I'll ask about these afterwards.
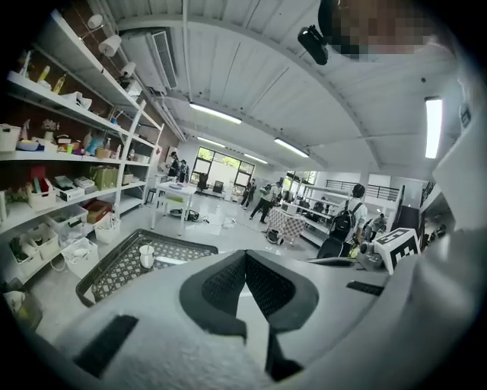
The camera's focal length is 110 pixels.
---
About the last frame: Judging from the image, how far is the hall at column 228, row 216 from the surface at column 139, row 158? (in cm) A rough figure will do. 299
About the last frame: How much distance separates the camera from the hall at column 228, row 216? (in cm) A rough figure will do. 383
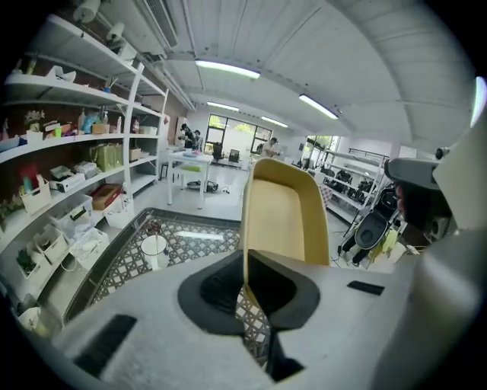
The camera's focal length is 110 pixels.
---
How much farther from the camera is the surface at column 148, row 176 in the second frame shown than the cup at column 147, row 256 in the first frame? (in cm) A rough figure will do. 164
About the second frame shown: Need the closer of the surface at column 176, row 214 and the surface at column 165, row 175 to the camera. surface at column 176, row 214
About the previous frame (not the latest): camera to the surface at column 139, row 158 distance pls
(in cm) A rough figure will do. 173
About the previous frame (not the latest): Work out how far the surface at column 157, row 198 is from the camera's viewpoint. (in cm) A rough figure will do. 167
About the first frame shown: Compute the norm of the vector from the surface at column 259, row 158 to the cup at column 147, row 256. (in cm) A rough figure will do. 523
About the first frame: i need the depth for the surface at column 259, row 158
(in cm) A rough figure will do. 511
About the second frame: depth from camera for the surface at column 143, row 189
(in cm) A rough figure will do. 188
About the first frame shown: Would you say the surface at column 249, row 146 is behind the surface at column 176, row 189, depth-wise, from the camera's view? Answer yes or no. yes
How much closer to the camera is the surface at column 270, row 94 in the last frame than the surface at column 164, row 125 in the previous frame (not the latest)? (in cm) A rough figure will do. 50
